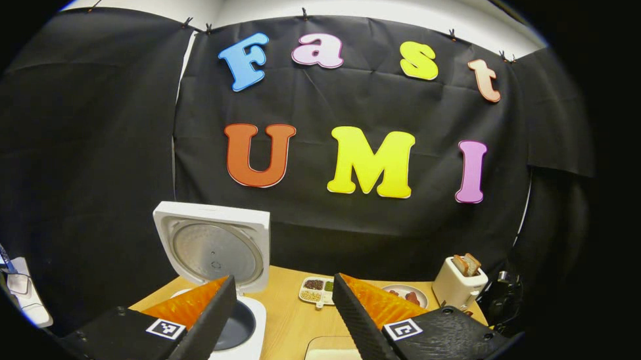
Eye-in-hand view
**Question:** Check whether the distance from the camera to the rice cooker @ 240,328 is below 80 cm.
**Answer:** Yes

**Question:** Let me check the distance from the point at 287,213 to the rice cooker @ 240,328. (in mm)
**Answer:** Approximately 545 mm

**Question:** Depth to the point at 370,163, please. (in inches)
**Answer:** Approximately 31.9 in

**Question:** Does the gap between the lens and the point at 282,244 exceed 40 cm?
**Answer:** Yes

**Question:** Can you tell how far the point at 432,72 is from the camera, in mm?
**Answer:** Approximately 700 mm

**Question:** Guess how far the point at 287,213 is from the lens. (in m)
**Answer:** Approximately 0.831 m

